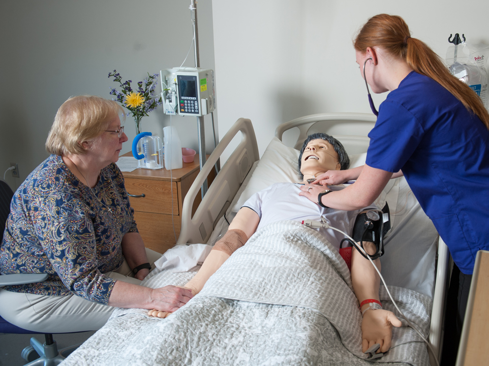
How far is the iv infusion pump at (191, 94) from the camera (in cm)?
231.6
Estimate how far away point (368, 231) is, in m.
1.654
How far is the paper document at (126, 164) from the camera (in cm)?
269.3
